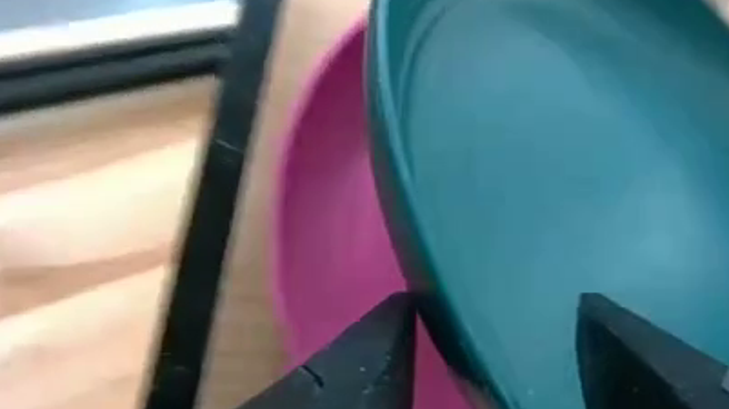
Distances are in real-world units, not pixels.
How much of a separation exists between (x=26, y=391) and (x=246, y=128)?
19.8cm

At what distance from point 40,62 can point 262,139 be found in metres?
0.201

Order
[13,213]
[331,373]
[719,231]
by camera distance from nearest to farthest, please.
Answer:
[331,373] < [719,231] < [13,213]

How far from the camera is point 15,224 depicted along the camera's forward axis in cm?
29.8

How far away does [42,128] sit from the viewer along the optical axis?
31.6cm

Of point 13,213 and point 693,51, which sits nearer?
point 693,51

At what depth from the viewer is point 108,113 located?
327 mm

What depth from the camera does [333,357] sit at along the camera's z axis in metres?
0.077

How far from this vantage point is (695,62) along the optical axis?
0.636 feet

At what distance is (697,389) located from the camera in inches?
2.47

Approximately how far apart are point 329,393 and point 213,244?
3.47 inches

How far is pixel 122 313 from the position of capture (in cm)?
29.8

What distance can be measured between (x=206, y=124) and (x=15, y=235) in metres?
0.104

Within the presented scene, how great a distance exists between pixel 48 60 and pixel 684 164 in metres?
0.294

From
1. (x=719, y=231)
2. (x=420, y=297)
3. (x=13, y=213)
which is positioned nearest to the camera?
(x=420, y=297)

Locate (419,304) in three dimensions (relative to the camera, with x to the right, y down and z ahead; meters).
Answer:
(0.010, 0.018, 0.103)

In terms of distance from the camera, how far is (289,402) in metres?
0.066

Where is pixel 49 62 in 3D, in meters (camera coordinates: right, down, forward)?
(-0.151, -0.069, 0.312)

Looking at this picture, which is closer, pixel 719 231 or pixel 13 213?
pixel 719 231

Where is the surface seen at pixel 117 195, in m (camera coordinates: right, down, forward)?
(-0.122, -0.004, 0.316)

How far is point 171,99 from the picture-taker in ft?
1.113

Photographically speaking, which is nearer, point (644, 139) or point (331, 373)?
point (331, 373)

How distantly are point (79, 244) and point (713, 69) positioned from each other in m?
0.289
